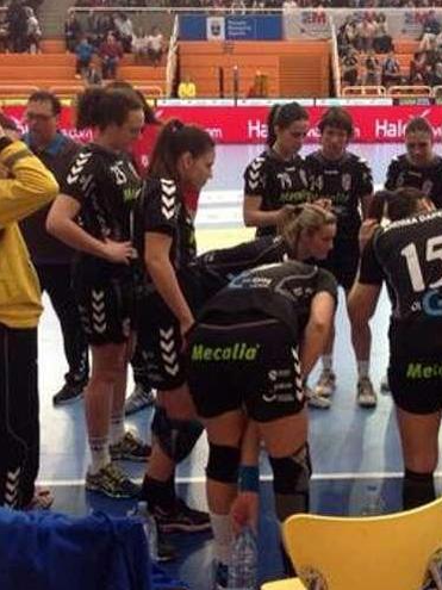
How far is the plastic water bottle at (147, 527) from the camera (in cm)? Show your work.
Edges: (135, 505), (161, 559)
True size ≈ 24.5 cm
Size in pixels = √((161 - 135)² + (559 - 505)²) = 60 px
Focal length ≈ 1030 px
Distance = focal length × true size / size in pixels = 1030 × 24.5 / 60 = 420.6 cm
